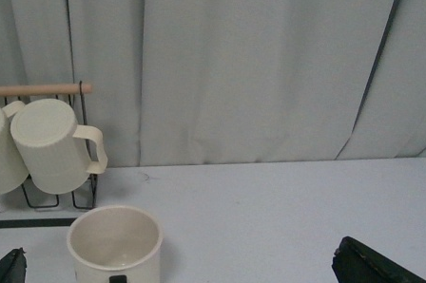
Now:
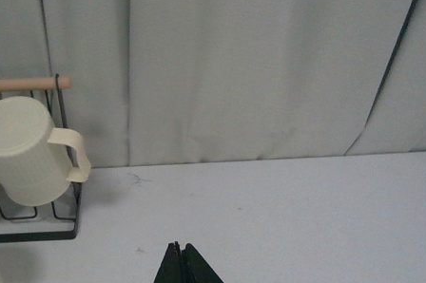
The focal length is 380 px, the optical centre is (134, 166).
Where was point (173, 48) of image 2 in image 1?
[180, 61]
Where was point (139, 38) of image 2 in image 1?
[150, 52]
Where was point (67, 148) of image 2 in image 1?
[88, 144]
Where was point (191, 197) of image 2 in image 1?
[194, 192]
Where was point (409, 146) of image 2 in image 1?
[395, 152]
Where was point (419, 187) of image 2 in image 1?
[402, 188]
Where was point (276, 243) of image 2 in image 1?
[268, 232]
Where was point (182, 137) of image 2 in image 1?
[187, 140]
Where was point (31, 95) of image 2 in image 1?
[57, 98]
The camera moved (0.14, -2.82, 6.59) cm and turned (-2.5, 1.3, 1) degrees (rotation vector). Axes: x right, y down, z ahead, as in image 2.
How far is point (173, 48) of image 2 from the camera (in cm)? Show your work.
In image 1: (180, 61)
Lens distortion: small
Corrected for the turn = (180, 61) rotated by (2.5, -1.3, -1) degrees = (170, 42)
Parallax in y = 42 − 48 = -6 px, too small to triangulate
Depth by eye ≈ 45.3 cm
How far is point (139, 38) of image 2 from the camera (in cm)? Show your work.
In image 1: (150, 52)
Lens distortion: small
Corrected for the turn = (150, 52) rotated by (2.5, -1.3, -1) degrees = (139, 34)
Parallax in y = 34 − 38 = -4 px, too small to triangulate
Depth by eye ≈ 44.2 cm
